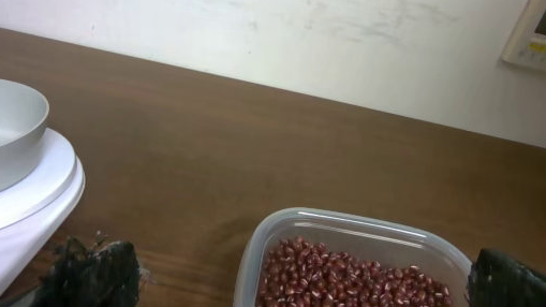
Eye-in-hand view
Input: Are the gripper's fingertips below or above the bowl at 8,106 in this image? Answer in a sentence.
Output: The gripper's fingertips appear below the bowl at 8,106 in the image.
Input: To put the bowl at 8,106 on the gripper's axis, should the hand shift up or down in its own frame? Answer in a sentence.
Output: Shift down.
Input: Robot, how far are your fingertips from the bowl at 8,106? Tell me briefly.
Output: Estimated at 12.8 inches.
